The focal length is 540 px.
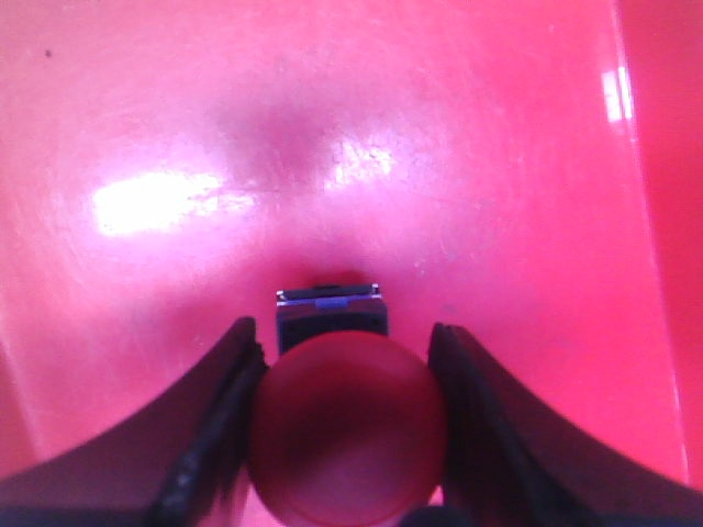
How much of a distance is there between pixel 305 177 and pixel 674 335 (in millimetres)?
136

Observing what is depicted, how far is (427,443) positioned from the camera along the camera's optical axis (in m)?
0.099

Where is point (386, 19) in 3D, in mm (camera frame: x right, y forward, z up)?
(10, 168, 68)

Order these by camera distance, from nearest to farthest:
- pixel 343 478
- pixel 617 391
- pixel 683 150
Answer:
pixel 343 478, pixel 683 150, pixel 617 391

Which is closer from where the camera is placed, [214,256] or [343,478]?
[343,478]

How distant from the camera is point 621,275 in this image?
184mm

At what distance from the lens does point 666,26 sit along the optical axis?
0.162 metres

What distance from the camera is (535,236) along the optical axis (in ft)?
0.589

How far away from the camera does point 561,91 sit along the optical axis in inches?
6.91

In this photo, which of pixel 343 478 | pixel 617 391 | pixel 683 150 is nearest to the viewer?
pixel 343 478

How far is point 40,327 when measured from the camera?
166 mm

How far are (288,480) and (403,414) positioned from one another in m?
0.024

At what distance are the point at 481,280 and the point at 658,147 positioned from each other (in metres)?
0.070

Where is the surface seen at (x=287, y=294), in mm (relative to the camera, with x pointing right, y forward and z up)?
(-17, 139, -14)

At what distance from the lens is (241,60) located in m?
0.164

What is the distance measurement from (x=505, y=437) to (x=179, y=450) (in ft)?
0.147

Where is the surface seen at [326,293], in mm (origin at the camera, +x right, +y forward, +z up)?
(-7, 136, -14)

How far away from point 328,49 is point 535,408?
4.87 inches

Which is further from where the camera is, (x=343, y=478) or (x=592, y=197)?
(x=592, y=197)

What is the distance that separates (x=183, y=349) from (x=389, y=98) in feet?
0.337

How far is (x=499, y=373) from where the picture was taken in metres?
0.096

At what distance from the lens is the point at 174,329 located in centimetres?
17.0

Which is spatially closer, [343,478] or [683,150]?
[343,478]
